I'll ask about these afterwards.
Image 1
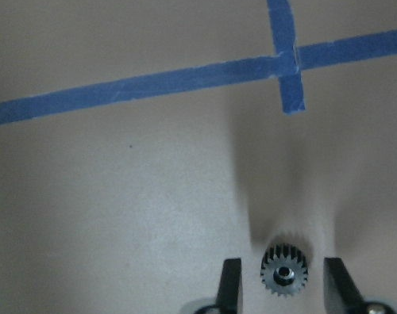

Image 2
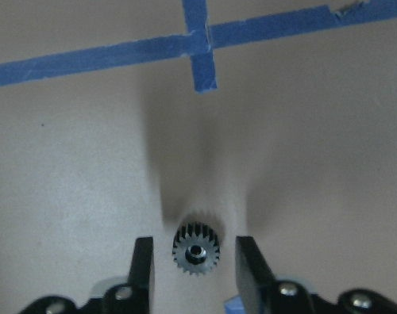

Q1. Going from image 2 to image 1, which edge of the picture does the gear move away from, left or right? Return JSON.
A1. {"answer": "left"}

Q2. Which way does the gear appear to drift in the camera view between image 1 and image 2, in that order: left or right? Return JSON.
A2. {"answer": "left"}

